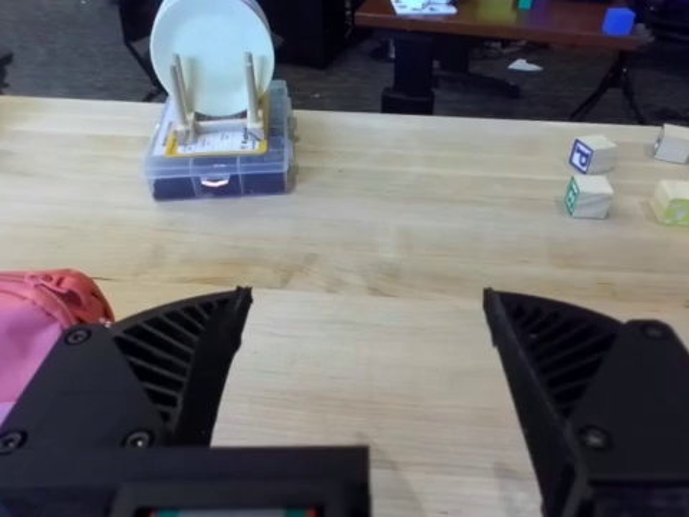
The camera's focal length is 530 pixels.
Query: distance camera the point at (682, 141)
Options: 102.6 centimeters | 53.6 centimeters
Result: 53.6 centimeters
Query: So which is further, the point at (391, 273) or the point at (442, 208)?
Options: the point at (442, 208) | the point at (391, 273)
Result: the point at (442, 208)
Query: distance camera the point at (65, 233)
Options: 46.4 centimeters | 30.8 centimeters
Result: 46.4 centimeters
